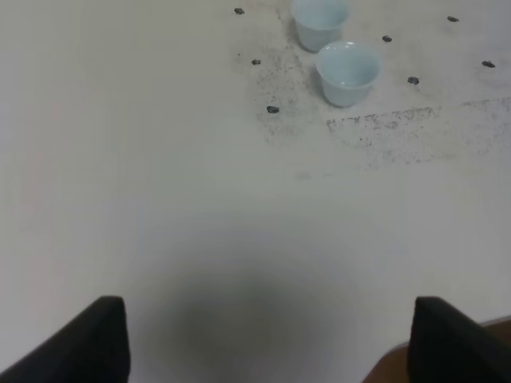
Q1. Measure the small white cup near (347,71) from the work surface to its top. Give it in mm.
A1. 35 millimetres

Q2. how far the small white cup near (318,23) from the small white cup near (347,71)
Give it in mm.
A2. 70 millimetres

